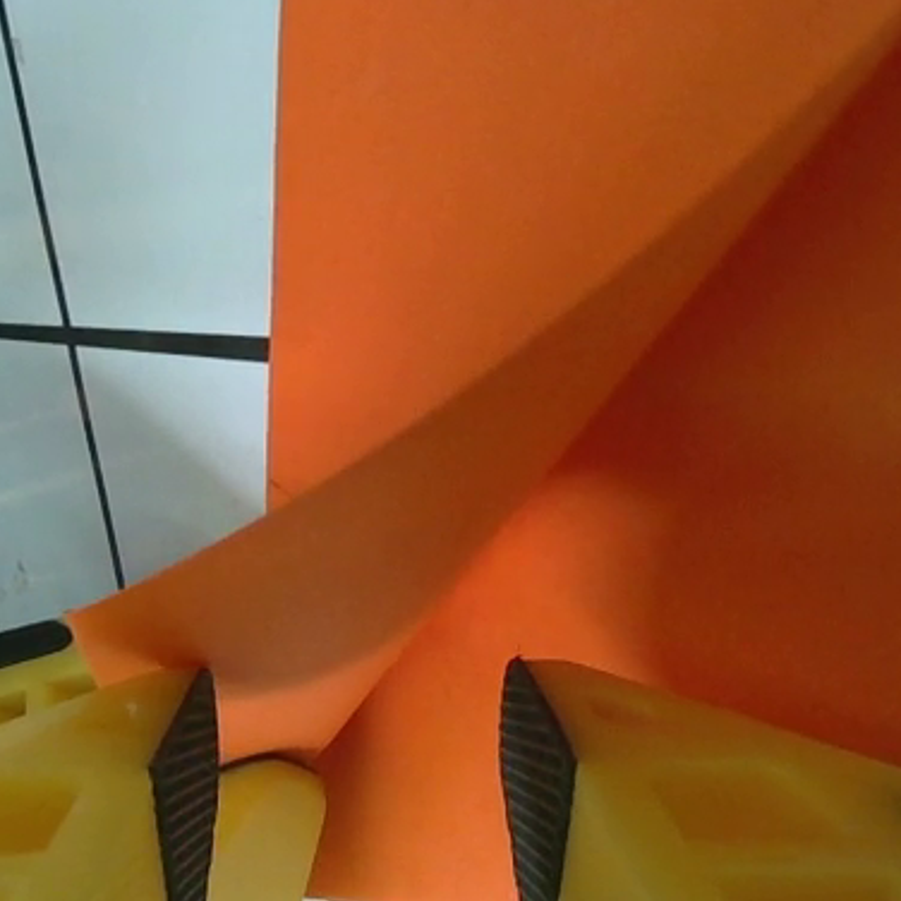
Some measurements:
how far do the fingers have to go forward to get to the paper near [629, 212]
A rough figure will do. I'd say 2 centimeters.
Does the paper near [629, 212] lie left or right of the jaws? Confirmed: right.
